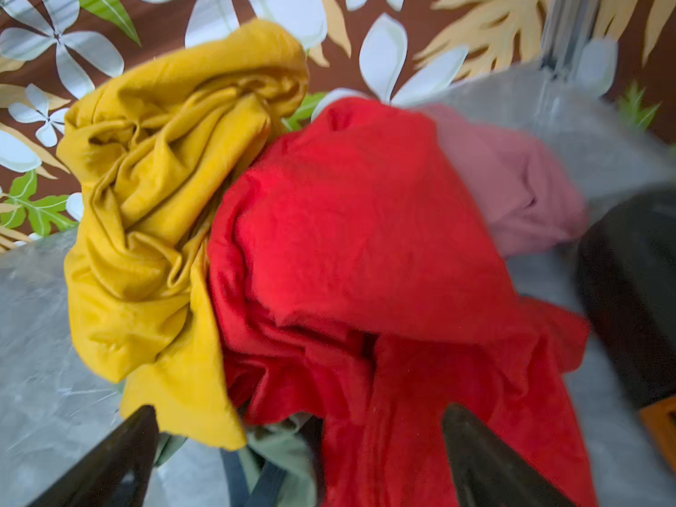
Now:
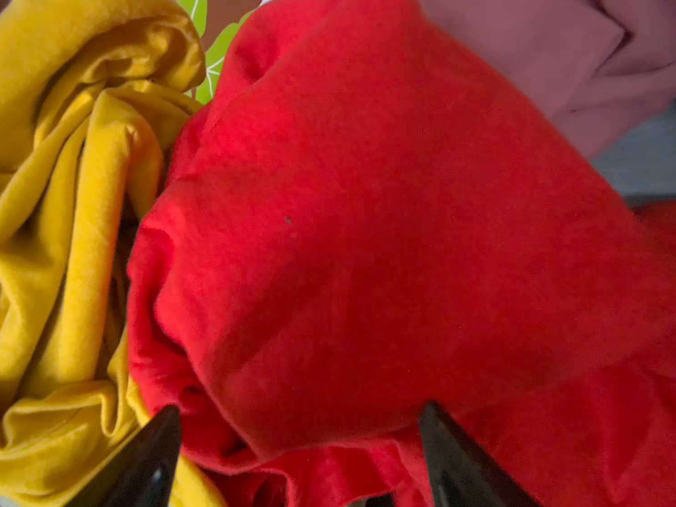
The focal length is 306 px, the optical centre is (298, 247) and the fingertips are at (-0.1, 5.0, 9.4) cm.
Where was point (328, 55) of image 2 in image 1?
[383, 137]
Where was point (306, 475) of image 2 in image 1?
[275, 379]
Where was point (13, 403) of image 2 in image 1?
[133, 231]
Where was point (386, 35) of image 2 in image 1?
[417, 143]
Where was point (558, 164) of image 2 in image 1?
[484, 244]
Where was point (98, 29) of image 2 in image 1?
[269, 63]
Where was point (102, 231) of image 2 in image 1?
[227, 163]
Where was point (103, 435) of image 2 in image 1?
[165, 284]
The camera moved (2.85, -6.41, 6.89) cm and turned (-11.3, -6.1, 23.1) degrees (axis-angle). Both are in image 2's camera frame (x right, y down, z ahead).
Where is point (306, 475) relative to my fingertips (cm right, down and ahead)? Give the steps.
Same point in image 1: (275, 379)
Lens distortion: small
With the camera's turn undone = (275, 379) rotated by (11.3, 6.1, -23.1) degrees = (346, 306)
Shift in y = 306 - 475 = -169 px
Pixels from centre = 306 - 247 = 59 px
Depth = (focal length · move down - pixels from centre · move ahead) / shift = (306 · (-6.41) - 59 · 6.89) / (-169) = (-1961.46 - 406.51) / (-169) = -2367.97 / (-169) = 14.0 cm
Right of the camera ≈ 0.4 cm
Down from the camera ≈ 9.8 cm
Offset = (right, down, depth) - fingertips = (0.4, 9.8, 14.0) - (-0.1, 5.0, 9.4) = (0.5, 4.8, 4.6) cm
Would the fingertips close on that exact spot? no
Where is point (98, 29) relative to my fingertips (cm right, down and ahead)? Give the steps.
Same point in image 1: (269, 63)
Lens distortion: small, but non-square pixels can throw off triangulation
Depth by eye ≈ 12.3 cm
Right of the camera ≈ -8.1 cm
Down from the camera ≈ -8.2 cm
Offset = (right, down, depth) - fingertips = (-8.1, -8.2, 12.3) - (-0.1, 5.0, 9.4) = (-8.0, -13.2, 2.9) cm
Would the fingertips close on that exact spot? no
